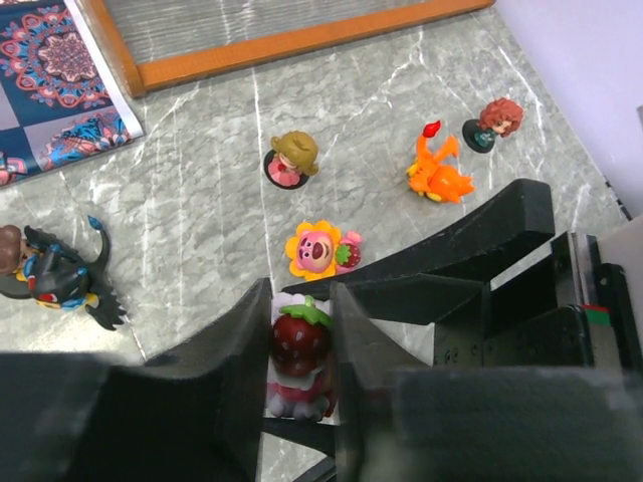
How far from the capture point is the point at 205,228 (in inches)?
13.78

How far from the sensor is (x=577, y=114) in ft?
1.90

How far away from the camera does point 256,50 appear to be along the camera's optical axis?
392 millimetres

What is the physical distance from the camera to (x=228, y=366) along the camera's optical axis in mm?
74

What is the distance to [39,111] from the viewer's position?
0.33 m

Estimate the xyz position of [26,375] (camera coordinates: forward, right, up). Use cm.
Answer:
(3.2, -2.4, -1.1)

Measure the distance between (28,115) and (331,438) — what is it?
358 millimetres

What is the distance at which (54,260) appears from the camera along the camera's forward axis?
255 millimetres

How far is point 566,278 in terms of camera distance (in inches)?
4.66

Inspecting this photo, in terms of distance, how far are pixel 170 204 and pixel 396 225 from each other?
0.729 feet

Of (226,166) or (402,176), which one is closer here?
(226,166)

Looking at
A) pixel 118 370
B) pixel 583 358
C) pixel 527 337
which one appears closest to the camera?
pixel 118 370

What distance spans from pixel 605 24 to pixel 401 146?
33.6 centimetres

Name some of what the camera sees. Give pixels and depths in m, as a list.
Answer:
- dark spiky creature [65, 281]: 0.253 m
- sunflower bear [319, 249]: 0.342 m
- strawberry hat [301, 346]: 0.130 m
- orange creature [438, 176]: 0.406 m

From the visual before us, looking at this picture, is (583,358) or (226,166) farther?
(226,166)

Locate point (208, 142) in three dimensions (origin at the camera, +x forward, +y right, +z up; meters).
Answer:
(0.373, -0.106, 0.097)

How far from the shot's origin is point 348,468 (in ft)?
0.25

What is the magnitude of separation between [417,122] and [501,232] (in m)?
0.37
